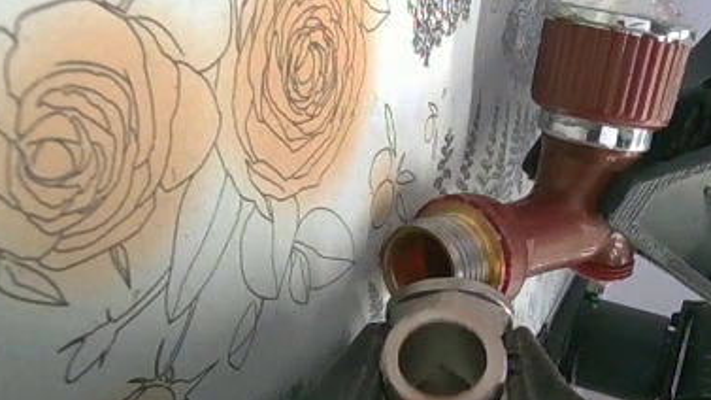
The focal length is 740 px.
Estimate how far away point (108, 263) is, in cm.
7.7
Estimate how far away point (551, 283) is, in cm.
40.4
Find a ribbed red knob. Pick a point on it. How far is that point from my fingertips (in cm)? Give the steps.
Where the fingertips would meet: at (444, 341), depth ≈ 14.9 cm
Ribbed red knob: at (615, 46), depth ≈ 16.9 cm
Ahead = object depth - fingertip depth = 16.9 - 14.9 = 2.0 cm
Right of the fingertips ≈ 3.9 cm
Down from the fingertips ≈ -6.6 cm
Total distance = √(ahead² + right² + down²) = √(2.0² + 3.9² + (-6.6)²) = 7.9 cm
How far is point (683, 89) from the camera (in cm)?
23.6
